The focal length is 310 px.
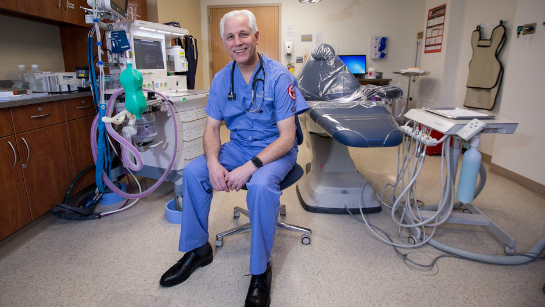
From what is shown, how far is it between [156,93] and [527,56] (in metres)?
2.85

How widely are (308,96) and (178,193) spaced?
1.20 metres

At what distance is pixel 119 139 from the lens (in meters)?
1.71

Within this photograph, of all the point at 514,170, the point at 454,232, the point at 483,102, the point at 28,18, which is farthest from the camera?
the point at 483,102

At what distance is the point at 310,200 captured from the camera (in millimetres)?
2119

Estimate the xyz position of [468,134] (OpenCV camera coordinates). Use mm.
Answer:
(857, -85, 1346)

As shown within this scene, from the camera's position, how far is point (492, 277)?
1.44 meters

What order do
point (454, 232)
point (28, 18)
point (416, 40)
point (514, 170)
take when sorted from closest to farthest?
point (454, 232) < point (28, 18) < point (514, 170) < point (416, 40)

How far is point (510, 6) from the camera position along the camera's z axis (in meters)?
2.83

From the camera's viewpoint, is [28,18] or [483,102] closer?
[28,18]

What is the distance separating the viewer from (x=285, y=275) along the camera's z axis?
146cm

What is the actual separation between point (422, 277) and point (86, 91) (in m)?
2.38

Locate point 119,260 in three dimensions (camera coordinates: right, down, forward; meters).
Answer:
(-0.78, 0.55, 1.57)

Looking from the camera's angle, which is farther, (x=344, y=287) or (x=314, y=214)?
(x=314, y=214)

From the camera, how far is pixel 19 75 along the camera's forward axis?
2.15 metres

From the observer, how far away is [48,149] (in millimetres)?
1856

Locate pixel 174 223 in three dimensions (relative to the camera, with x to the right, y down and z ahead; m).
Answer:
(-0.62, 0.44, 1.95)

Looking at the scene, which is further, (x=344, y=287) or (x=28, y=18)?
(x=28, y=18)

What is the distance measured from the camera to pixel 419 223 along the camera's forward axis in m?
1.59

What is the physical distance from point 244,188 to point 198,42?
4089 mm

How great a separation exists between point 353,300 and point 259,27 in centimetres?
441

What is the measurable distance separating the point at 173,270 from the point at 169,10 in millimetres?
3370

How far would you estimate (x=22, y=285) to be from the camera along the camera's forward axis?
1387 mm
